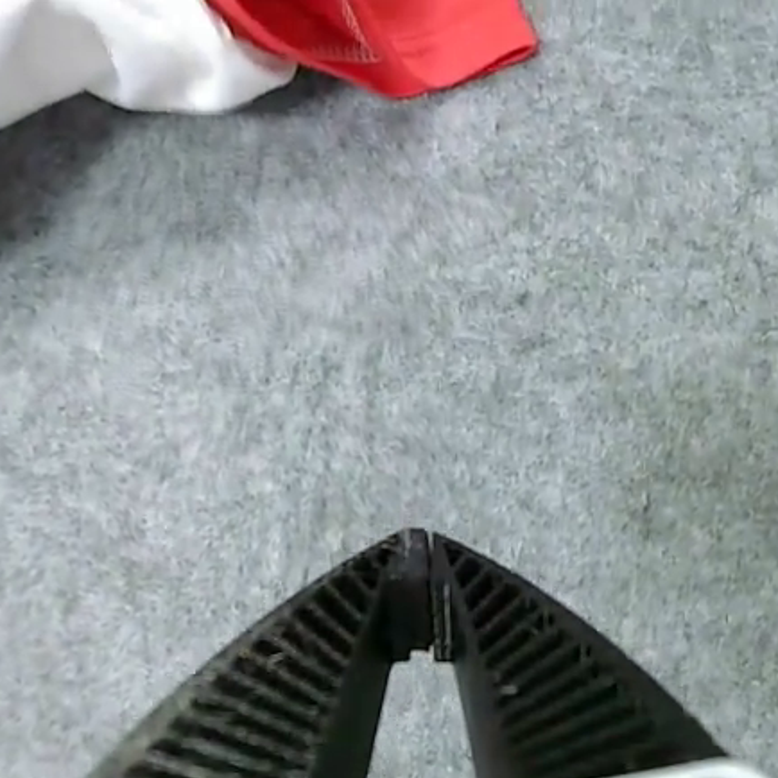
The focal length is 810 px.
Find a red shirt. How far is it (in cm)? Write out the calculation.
Position in the image: (384, 31)
Endpoints: (260, 49), (536, 49)
Span in pixels = 536 − 260 = 276 px
Real span ≈ 7.9 cm
Depth = focal length × real span ÷ span in pixels = 810 × 7.9 ÷ 276 = 23.2 cm
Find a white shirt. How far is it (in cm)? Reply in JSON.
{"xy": [33, 54], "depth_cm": 21.2}
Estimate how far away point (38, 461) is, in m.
0.247
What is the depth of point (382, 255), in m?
0.240
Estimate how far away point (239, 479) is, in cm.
23.8
